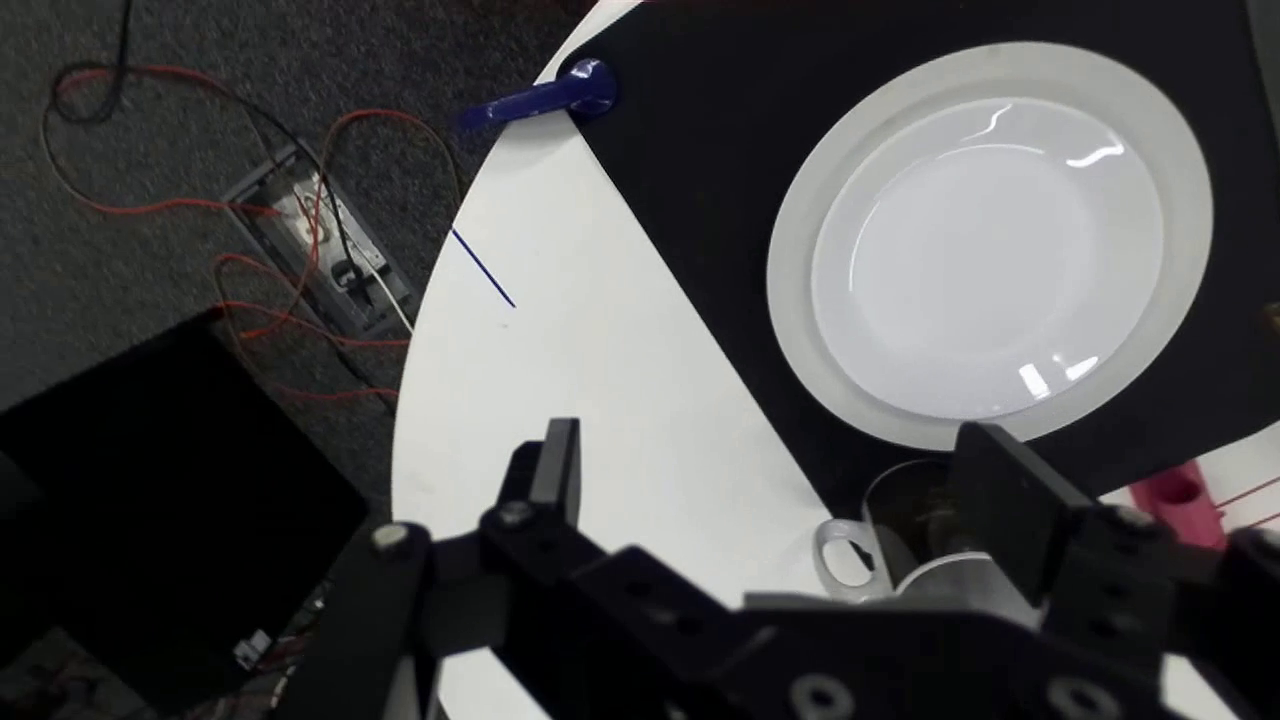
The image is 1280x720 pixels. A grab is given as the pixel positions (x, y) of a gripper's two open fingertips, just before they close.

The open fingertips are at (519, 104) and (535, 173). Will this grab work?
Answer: No

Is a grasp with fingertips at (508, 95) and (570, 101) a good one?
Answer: No

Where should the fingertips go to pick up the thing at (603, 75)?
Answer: [[533, 64], [544, 131]]

